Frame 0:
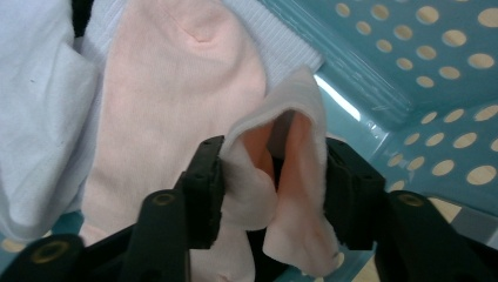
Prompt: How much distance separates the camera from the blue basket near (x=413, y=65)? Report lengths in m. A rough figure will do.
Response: 0.13 m

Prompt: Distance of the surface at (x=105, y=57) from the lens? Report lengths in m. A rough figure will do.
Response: 0.12 m

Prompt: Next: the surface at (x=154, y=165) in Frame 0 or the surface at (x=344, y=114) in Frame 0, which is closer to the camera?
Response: The surface at (x=154, y=165) in Frame 0

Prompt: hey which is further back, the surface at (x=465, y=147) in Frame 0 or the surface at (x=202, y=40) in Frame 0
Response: The surface at (x=202, y=40) in Frame 0

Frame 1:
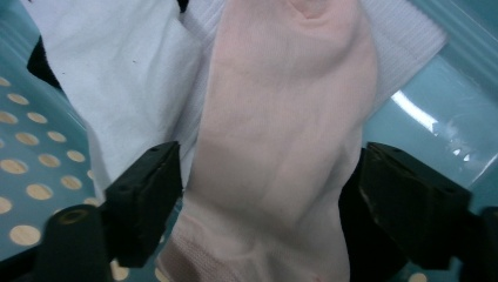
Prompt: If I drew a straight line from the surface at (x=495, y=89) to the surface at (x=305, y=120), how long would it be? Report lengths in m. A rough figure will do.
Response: 0.10 m

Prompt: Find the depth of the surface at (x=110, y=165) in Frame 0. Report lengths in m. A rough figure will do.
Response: 0.11 m

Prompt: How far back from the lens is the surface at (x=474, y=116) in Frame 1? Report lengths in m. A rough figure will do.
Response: 0.13 m

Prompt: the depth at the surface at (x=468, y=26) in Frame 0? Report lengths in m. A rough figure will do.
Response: 0.10 m

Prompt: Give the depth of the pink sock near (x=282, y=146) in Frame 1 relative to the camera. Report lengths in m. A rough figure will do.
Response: 0.11 m

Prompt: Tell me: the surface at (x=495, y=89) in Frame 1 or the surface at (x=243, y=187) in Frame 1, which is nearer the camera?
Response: The surface at (x=243, y=187) in Frame 1

